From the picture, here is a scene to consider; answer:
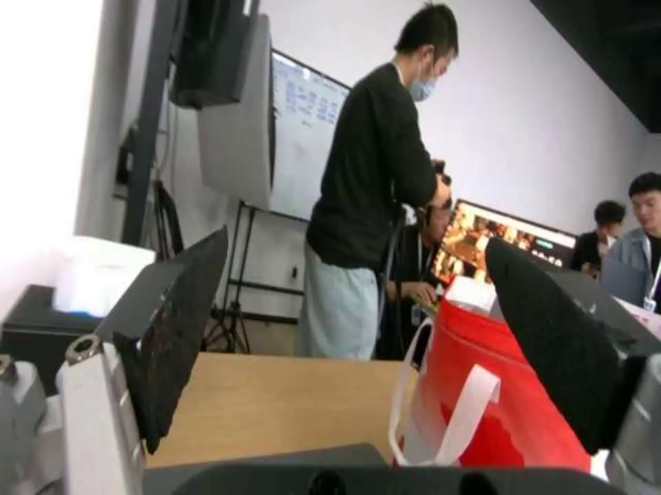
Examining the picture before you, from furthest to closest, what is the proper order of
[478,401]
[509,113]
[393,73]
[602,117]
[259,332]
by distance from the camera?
[602,117] > [509,113] > [259,332] > [393,73] > [478,401]

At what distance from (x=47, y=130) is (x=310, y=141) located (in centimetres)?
239.5

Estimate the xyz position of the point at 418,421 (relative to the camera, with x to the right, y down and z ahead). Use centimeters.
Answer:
(10.6, 14.9, 38.8)

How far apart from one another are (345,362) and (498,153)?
3734 mm

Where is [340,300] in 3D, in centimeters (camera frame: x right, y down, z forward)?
(5.0, 14.5, 131.7)

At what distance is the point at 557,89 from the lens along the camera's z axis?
13.445 ft

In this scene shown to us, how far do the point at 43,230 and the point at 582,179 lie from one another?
5.76 meters

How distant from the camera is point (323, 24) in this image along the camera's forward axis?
282.3cm

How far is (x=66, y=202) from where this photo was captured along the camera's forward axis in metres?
0.56

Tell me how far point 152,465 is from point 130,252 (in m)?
0.25

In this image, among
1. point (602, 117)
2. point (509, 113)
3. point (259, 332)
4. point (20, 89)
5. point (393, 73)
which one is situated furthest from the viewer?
point (602, 117)

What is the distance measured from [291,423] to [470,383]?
362mm

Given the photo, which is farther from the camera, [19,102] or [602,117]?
[602,117]

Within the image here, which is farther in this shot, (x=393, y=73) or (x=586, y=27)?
(x=586, y=27)

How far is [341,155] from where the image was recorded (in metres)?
1.35

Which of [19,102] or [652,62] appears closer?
[19,102]

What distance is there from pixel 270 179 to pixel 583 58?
14.729 ft

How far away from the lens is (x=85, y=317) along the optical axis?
0.50 m

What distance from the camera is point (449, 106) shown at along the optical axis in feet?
11.40

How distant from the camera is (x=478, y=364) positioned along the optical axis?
1.106ft

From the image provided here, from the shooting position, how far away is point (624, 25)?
12.974 ft

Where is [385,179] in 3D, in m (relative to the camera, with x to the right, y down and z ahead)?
(0.230, -0.211, 1.323)

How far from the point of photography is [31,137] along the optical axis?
525 mm
